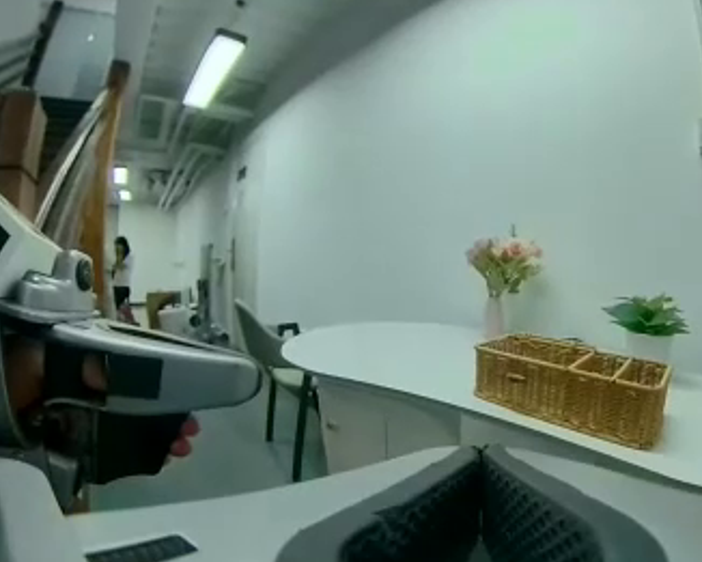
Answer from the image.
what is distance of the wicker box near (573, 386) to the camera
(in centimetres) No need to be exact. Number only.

37

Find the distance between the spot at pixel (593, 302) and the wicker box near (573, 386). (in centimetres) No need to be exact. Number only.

53

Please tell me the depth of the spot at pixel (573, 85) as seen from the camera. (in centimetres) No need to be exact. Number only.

76

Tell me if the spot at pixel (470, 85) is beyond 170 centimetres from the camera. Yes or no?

No.

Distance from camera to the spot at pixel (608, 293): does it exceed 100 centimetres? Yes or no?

No.

